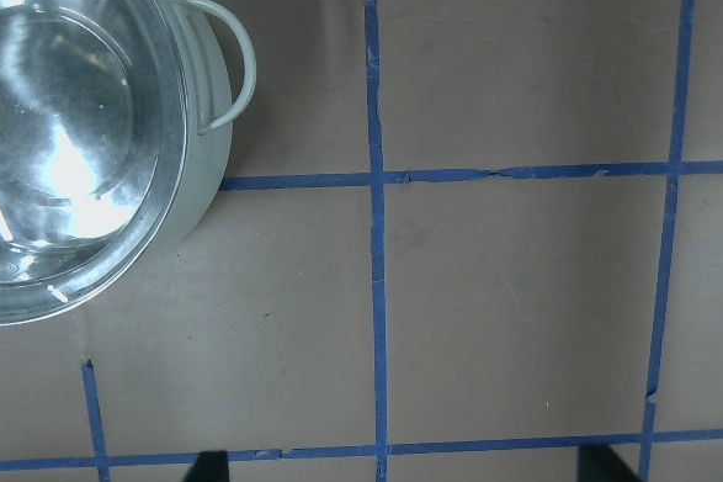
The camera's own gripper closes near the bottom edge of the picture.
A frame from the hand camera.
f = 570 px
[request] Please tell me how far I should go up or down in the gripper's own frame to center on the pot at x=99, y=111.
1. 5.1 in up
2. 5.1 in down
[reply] 1
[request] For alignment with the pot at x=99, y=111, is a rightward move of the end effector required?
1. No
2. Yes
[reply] 1
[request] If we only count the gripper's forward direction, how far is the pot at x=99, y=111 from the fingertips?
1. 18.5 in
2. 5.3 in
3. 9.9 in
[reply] 3
